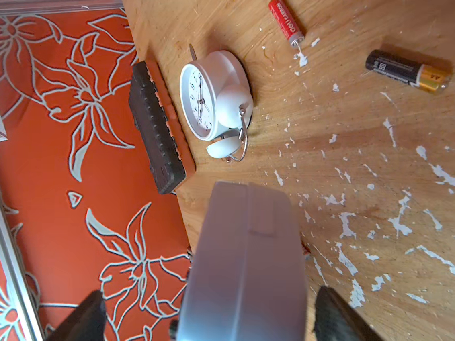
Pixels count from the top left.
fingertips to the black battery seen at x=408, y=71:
0.18 meters
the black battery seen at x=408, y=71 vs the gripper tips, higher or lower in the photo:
higher
